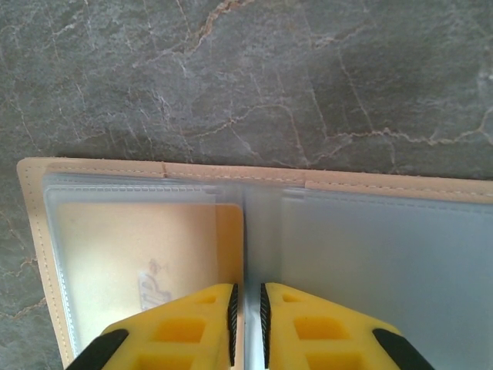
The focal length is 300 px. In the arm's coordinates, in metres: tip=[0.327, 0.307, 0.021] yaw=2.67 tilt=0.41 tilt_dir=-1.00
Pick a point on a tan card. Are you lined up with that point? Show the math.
Tan card: at (146, 247)
Spot straight below the gripper: (250, 295)
Gap right in the image ≈ -0.031 m
Gap up in the image ≈ 0.015 m
Image right, in the arm's axes = (cos(yaw), sin(yaw)) = (cos(2.67), sin(2.67)) = (-0.891, 0.454)
Image up, in the arm's axes = (-sin(yaw), cos(yaw)) = (-0.454, -0.891)
Move = gap right · image right + gap up · image up = -0.031 · (-0.891, 0.454) + 0.015 · (-0.454, -0.891) = (0.021, -0.027) m
Goal = tip + move = (0.327, 0.307) + (0.021, -0.027) = (0.348, 0.280) m
Length of the move = √(0.021² + (-0.027)²) = 0.034 m
Lined up (within 0.02 m)? 0.034 ≥ 0.02, so no
